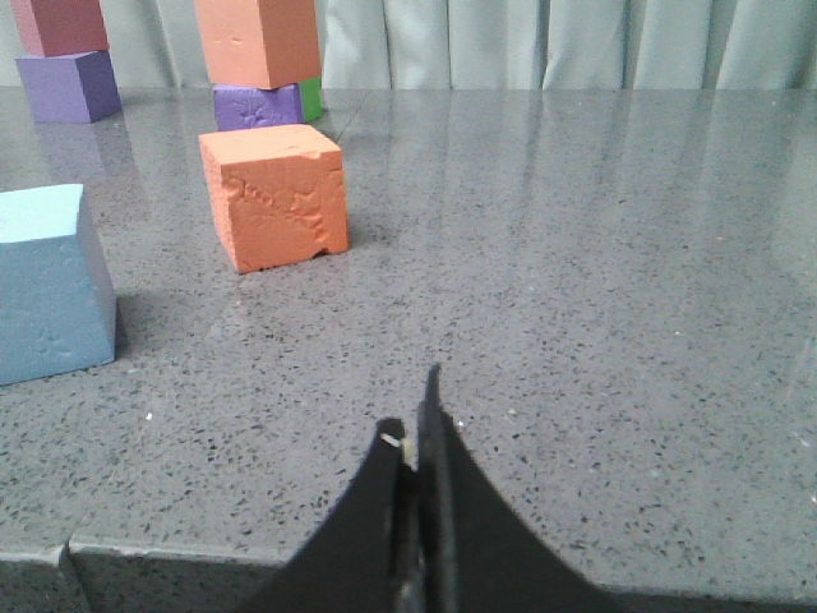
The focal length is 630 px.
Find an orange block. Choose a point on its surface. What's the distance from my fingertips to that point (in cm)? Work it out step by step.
Where the fingertips would meet: at (420, 464), depth ≈ 11.7 cm
Orange block: at (276, 188), depth ≈ 32.0 cm
Forward = object depth − fingertip depth = 32.0 − 11.7 = 20.3 cm
Right of the fingertips ≈ -6.8 cm
Down from the fingertips ≈ -8.5 cm
Total distance = √(forward² + right² + down²) = √(20.3² + (-6.8)² + (-8.5)²) = 23.0 cm
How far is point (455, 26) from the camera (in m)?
0.69
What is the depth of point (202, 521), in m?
0.19
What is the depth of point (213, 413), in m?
0.24
